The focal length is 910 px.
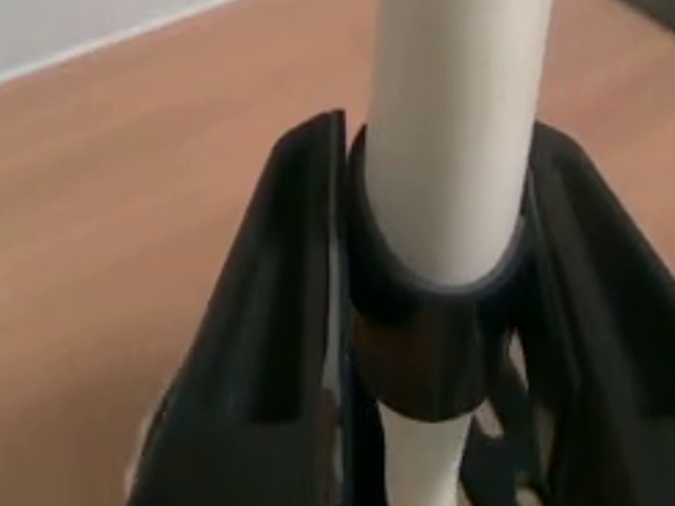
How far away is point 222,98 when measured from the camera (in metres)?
0.58

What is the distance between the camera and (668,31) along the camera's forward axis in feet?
1.98

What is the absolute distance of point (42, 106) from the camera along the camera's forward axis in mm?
580

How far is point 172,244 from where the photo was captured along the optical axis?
48.7cm

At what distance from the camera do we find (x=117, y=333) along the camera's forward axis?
17.67 inches

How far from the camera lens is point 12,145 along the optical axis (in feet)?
1.81

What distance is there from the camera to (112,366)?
1.425 ft

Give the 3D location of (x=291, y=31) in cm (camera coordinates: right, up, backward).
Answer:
(-3.2, 15.7, -62.7)

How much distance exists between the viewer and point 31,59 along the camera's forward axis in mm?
609

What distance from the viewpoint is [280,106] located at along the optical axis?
56.6 centimetres
